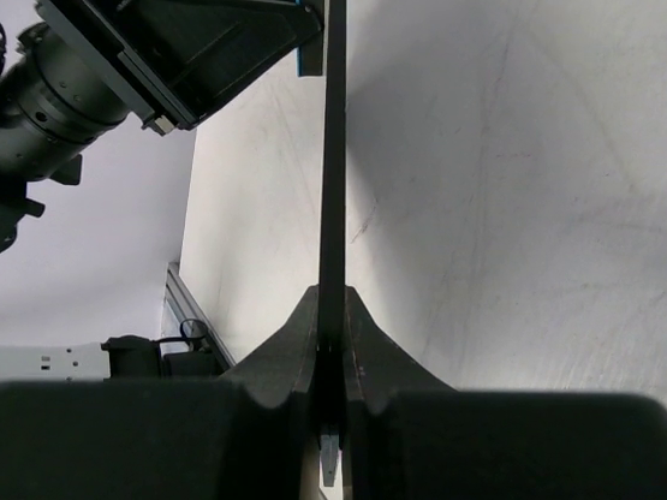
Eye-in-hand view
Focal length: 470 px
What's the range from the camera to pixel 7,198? I'd estimate 283 mm.
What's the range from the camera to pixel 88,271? I'd estimate 805 mm.
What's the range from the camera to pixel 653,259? I'd estimate 197 mm.
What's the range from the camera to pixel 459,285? I'd estimate 287 mm.
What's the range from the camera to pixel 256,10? I'd estimate 224 mm.
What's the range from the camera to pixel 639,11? I'd estimate 203 mm.
